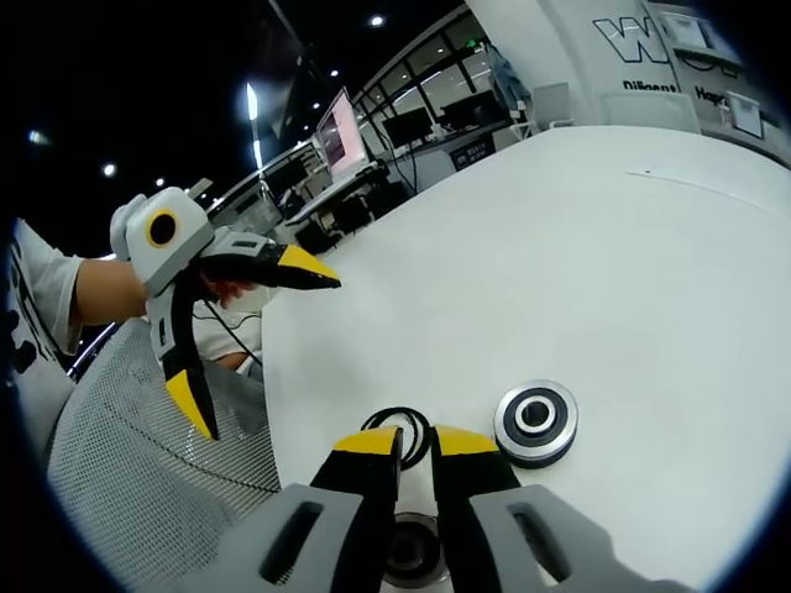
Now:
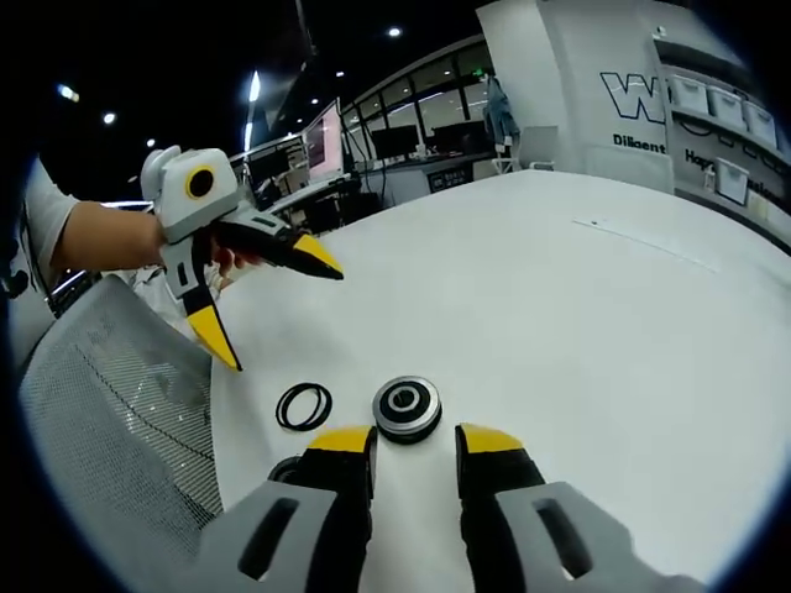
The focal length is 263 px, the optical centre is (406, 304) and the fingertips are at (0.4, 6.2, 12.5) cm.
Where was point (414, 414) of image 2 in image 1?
[550, 435]
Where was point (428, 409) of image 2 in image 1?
[565, 428]
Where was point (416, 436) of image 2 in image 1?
[552, 460]
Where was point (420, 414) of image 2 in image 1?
[557, 435]
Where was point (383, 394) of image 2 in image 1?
[507, 408]
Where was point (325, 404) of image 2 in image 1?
[422, 431]
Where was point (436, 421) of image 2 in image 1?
[571, 441]
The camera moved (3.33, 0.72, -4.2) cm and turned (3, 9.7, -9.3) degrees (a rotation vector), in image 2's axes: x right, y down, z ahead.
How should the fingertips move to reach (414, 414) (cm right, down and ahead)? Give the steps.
Same point in image 1: (550, 435)
Lens distortion: too large to triangulate
Depth by eye: about 14.3 cm
Right of the camera: about 0.5 cm
Down from the camera: about 6.4 cm
From the fingertips = (right, down, depth) - fingertips = (0.5, 6.4, 14.3) - (0.4, 6.2, 12.5) = (0.1, 0.2, 1.8) cm
Between the fingers? no
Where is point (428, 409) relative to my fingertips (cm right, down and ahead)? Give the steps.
Same point in image 1: (565, 428)
Lens distortion: too large to triangulate
Depth by eye: about 14.4 cm
Right of the camera: about 1.2 cm
Down from the camera: about 6.1 cm
From the fingertips = (right, down, depth) - fingertips = (1.2, 6.1, 14.4) - (0.4, 6.2, 12.5) = (0.8, -0.1, 1.9) cm
Between the fingers? no
